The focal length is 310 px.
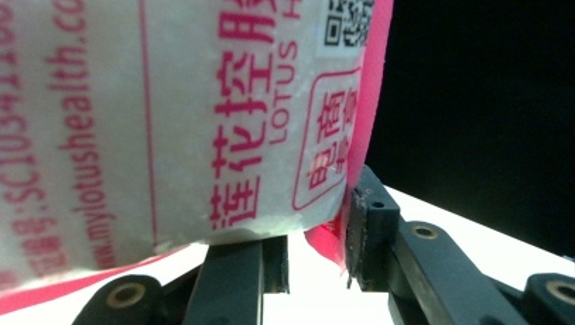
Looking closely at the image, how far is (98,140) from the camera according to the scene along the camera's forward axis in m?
0.044

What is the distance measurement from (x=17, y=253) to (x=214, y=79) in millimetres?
41

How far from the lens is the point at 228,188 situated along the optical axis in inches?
2.24

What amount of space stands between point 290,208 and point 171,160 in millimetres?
28

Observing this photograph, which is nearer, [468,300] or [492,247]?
[468,300]

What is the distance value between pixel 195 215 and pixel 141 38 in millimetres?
31

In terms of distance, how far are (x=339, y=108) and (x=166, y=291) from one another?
5.1 centimetres

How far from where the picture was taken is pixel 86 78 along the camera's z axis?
0.040 meters

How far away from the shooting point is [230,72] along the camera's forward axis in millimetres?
47

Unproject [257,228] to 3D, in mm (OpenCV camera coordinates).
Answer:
(-6, 14, 65)

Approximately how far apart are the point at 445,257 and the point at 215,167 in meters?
0.049

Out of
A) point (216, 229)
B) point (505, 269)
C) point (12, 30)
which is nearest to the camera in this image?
point (12, 30)

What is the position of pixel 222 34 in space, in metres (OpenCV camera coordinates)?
(-0.009, -0.018, 0.044)

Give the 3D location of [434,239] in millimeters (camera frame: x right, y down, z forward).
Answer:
(33, 17, 69)

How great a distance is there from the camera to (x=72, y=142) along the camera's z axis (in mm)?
43

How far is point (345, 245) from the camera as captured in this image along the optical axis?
87mm

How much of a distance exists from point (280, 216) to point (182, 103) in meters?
0.033

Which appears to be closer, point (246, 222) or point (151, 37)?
point (151, 37)

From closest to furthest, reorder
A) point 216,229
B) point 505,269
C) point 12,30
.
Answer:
point 12,30 < point 216,229 < point 505,269

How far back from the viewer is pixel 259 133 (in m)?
0.054

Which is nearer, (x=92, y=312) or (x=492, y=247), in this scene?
(x=92, y=312)

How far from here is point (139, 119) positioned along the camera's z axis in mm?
44

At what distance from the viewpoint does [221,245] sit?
65 millimetres
